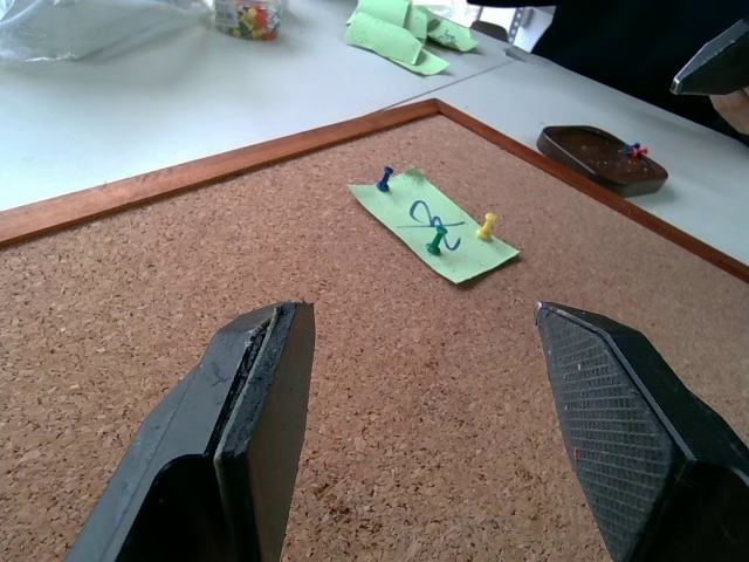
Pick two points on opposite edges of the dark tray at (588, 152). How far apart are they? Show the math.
Actual span ≈ 10.4 cm
Edge pixels: (541, 133), (664, 184)
Span in pixels = √((664 - 541)² + (184 - 133)²) = 133 px
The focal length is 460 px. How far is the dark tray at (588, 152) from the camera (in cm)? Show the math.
Depth = focal length × actual span / span in pixels = 460 × 10.4 / 133 = 36.0 cm
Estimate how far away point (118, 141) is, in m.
0.235
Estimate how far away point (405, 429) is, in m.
0.150
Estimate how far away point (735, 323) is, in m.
0.237
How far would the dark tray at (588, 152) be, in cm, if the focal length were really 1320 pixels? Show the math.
Depth = focal length × actual span / span in pixels = 1320 × 10.4 / 133 = 103.2 cm
